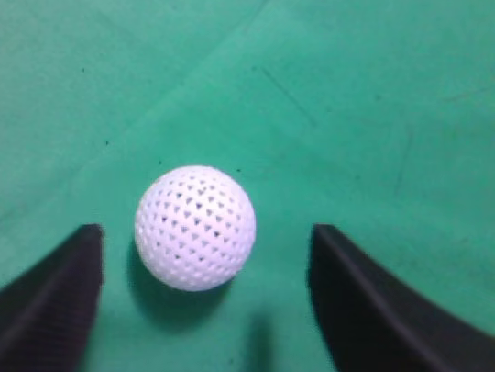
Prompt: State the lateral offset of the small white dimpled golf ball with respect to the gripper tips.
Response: left 0.004 m

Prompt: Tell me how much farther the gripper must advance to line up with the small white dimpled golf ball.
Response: 0.015 m

